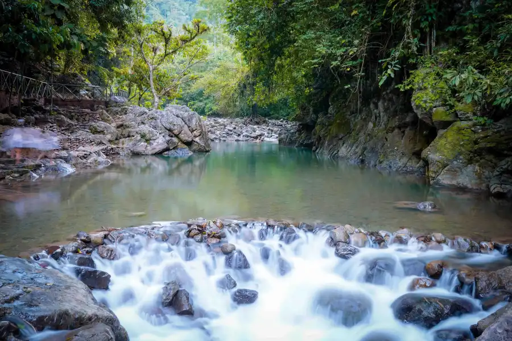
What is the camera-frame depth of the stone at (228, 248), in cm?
519.1
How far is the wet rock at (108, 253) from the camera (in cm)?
488.7
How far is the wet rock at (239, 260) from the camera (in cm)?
502.3
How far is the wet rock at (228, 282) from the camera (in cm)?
467.2
